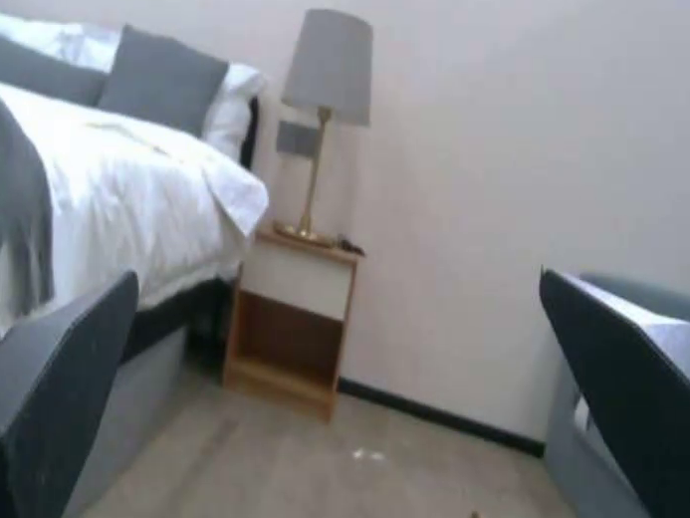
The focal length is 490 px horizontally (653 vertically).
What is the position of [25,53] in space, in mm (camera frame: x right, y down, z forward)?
(-1127, -546, 1617)

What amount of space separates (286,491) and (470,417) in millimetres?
1015

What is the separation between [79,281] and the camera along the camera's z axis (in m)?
0.677

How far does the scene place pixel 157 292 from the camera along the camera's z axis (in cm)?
104.6

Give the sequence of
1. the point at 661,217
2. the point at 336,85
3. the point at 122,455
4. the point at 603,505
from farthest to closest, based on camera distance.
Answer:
the point at 661,217 → the point at 336,85 → the point at 603,505 → the point at 122,455

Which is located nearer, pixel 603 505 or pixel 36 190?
pixel 36 190

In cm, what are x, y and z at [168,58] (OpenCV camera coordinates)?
(-60.5, -51.6, 162.6)

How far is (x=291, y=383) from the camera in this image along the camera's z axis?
1.715 metres

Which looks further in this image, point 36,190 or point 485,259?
point 485,259

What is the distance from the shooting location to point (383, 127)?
6.387 feet

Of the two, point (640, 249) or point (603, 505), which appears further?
point (640, 249)

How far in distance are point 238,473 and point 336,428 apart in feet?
1.612

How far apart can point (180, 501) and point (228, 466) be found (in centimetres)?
19.9

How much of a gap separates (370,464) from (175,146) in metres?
0.920

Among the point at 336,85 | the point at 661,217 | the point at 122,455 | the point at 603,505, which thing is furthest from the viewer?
the point at 661,217

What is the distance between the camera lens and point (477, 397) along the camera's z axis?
1987 mm

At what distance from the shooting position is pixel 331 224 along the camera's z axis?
198.0 cm

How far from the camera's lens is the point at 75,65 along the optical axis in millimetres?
1619

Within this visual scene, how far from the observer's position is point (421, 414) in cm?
200.7

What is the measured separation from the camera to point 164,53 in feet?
5.345

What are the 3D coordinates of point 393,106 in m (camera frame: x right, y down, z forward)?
(0.184, -0.446, 1.938)

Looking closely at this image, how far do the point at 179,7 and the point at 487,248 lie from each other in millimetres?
1427
